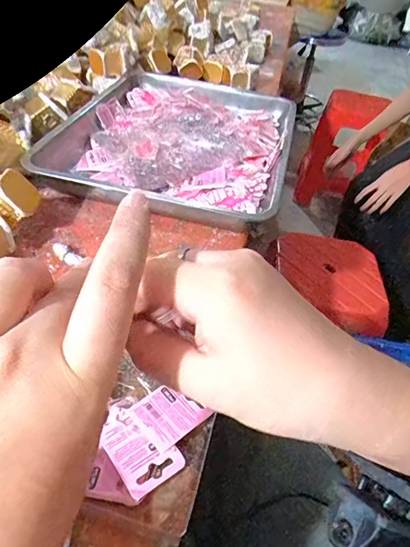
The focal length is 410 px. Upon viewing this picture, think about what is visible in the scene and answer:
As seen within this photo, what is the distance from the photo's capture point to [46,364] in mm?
135

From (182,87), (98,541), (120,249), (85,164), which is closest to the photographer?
(120,249)

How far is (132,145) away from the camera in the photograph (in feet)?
2.059

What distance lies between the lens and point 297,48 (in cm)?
212.2

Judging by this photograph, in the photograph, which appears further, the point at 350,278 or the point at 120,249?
the point at 350,278

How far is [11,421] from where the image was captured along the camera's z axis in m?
0.125

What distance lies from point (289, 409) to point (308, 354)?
0.025 m

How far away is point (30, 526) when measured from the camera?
0.124 meters

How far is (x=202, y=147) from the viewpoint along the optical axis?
64.3 cm

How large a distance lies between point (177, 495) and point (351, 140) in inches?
52.14

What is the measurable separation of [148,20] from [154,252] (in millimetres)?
631

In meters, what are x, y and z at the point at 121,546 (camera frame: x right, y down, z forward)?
(-0.056, 0.182, 0.271)

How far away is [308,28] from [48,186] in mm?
1986

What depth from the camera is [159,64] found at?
2.775ft

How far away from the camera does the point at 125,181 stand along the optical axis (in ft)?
1.901

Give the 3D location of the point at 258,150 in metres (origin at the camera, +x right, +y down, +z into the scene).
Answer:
(0.087, -0.200, 0.658)

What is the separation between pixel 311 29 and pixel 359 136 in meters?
0.986

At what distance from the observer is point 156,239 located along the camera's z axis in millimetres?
520

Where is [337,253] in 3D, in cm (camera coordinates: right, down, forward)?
(33.4, -5.0, 102.7)

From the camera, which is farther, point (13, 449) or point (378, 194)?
point (378, 194)

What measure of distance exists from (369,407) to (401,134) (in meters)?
1.472

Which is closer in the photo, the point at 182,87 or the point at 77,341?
the point at 77,341

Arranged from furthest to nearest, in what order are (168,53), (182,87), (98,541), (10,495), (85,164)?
(168,53), (182,87), (85,164), (98,541), (10,495)
